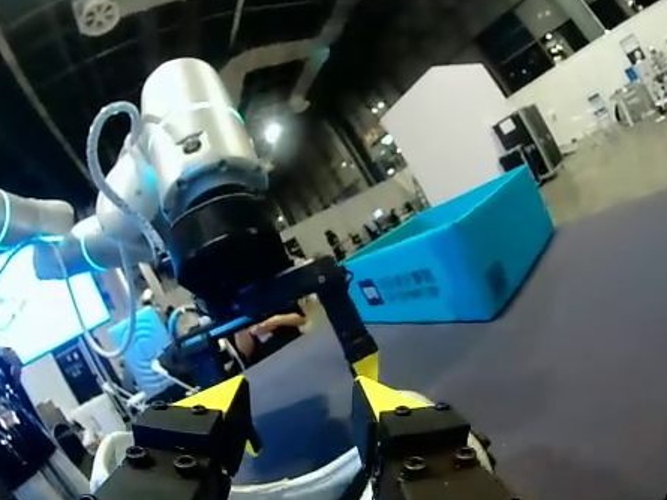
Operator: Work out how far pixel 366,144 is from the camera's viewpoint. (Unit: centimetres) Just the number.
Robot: 757
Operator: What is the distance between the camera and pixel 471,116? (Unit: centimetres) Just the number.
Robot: 512
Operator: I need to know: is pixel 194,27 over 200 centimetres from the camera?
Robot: Yes.
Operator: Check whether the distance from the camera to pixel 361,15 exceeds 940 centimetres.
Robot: No.
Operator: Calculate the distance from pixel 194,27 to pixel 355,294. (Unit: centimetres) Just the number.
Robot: 614
